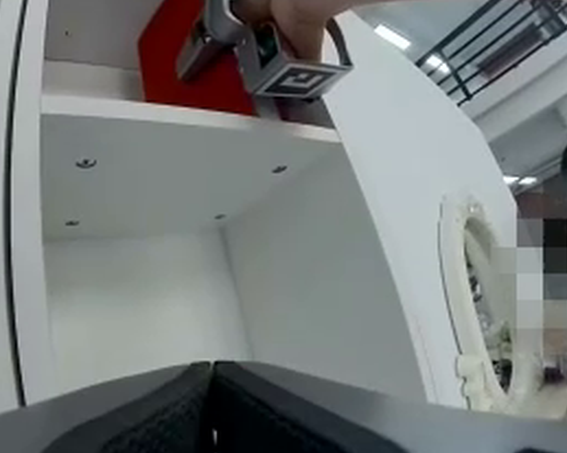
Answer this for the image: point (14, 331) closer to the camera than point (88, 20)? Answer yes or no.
yes
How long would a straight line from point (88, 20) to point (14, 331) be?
44.8 cm
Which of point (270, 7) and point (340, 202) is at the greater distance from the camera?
point (340, 202)
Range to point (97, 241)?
35.2 cm
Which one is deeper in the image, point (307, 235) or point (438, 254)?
point (438, 254)
